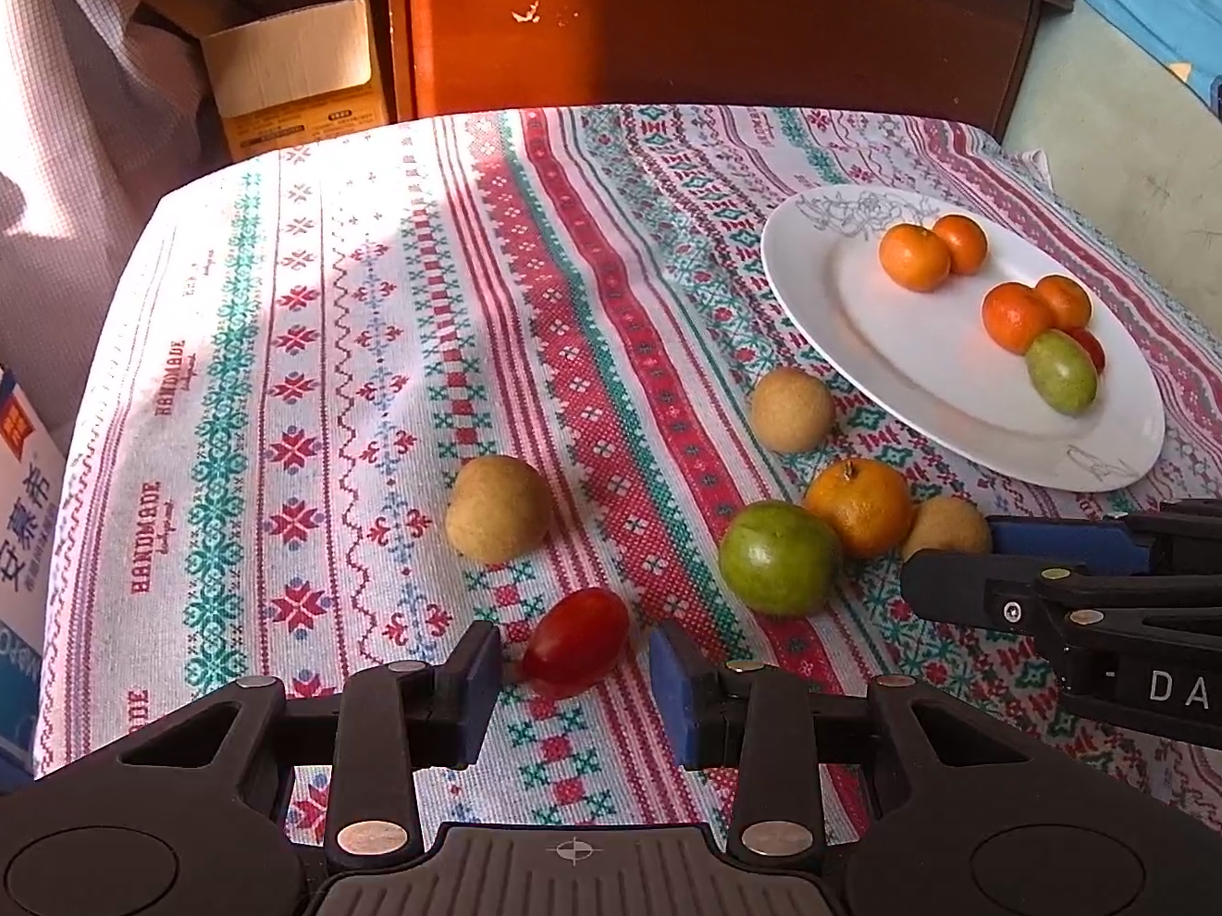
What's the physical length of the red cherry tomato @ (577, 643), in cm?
3.1 centimetres, roughly.
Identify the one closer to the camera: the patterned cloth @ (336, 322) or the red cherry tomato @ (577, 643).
It looks like the red cherry tomato is nearer.
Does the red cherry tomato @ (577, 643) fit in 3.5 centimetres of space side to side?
yes
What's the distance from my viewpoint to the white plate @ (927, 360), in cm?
The depth is 25.0 centimetres.
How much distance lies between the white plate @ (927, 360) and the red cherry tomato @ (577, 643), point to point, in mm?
187 millimetres or so.
